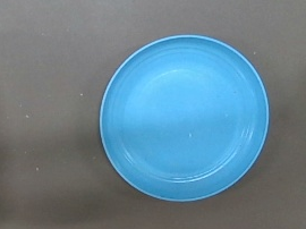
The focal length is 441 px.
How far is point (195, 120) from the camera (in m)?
0.54
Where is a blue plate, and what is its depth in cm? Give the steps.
Location: (185, 117)
Edge pixels: (100, 118), (269, 118)
Span in the image = 269 - 100 = 169 px
Actual span ≈ 19.9 cm
Distance = focal length × actual span / span in the image = 441 × 19.9 / 169 = 51.9 cm
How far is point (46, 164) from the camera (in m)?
0.56
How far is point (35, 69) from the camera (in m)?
0.53
